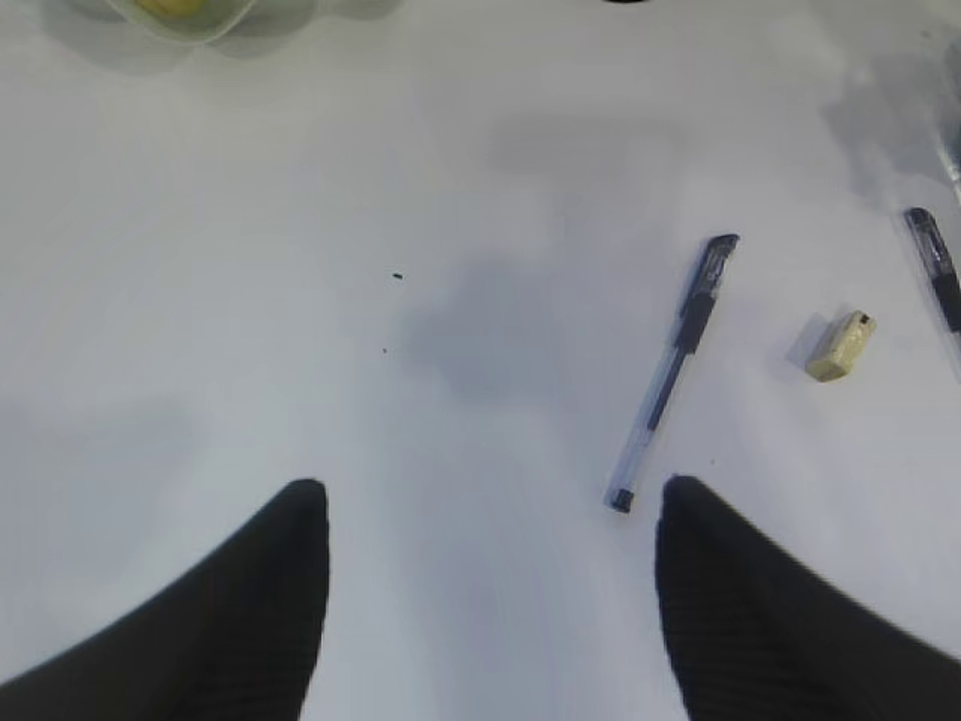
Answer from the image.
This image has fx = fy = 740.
The pen located at x=698, y=304 sits on which side of the fingers, left or right?
Confirmed: right.
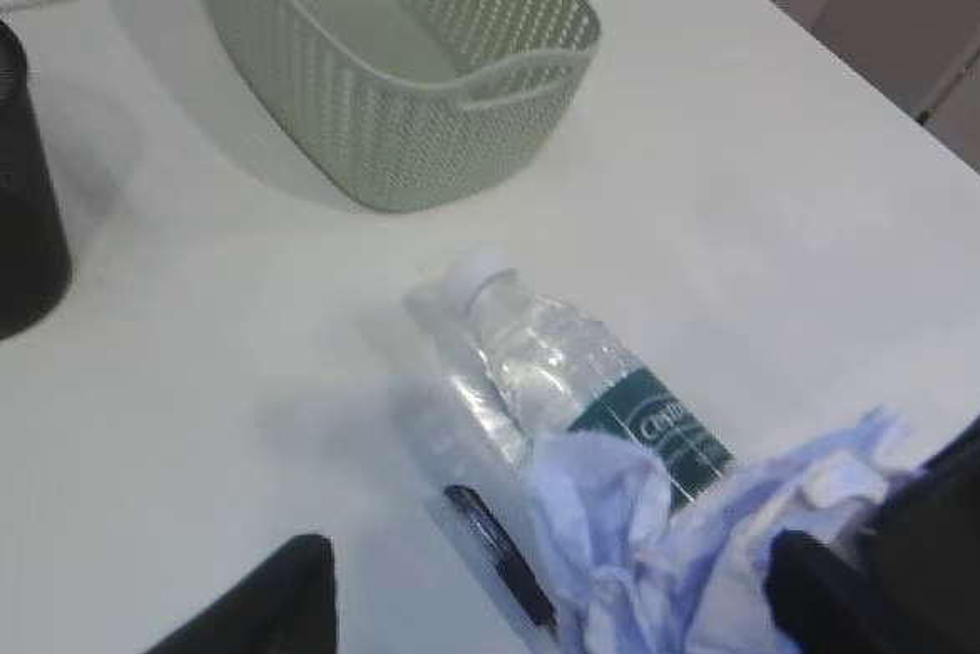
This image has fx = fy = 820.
The pen sits on which side of the fingers, left or right?
Confirmed: left.
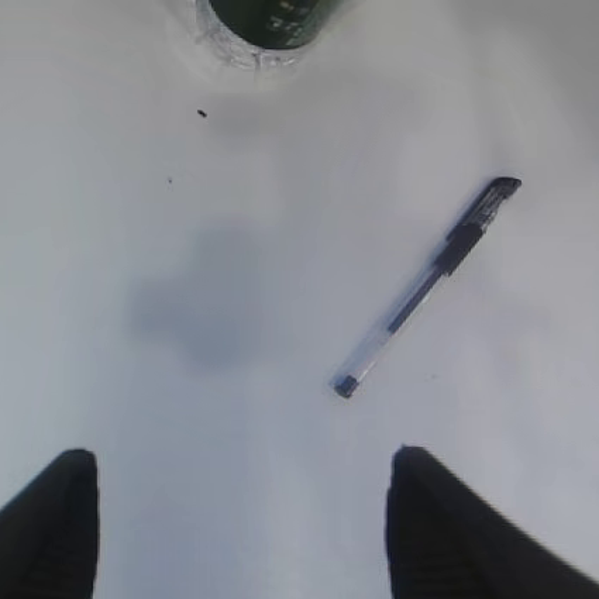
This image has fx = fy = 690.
The pen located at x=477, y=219 sits on which side of the fingers, left or right?
Confirmed: right.
